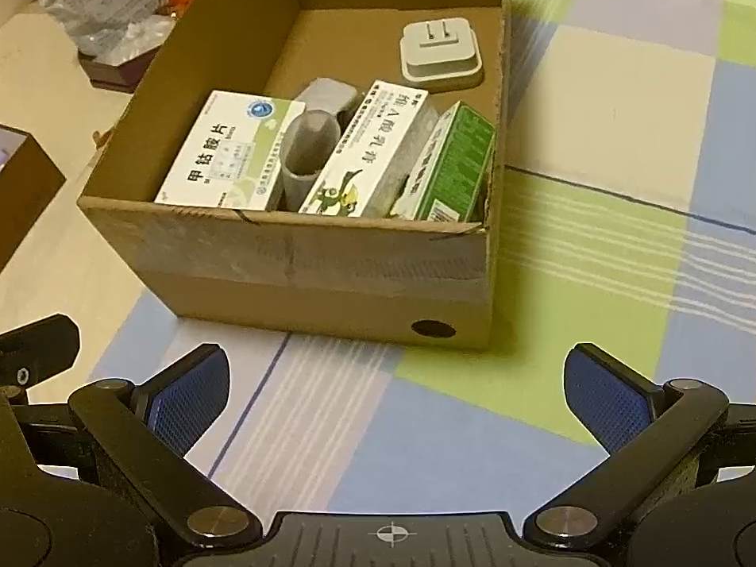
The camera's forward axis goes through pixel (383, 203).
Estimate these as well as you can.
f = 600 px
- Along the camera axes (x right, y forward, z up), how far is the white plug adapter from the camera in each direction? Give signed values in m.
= (0.039, 0.456, 0.123)
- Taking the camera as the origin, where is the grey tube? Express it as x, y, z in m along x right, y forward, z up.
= (-0.052, 0.361, 0.035)
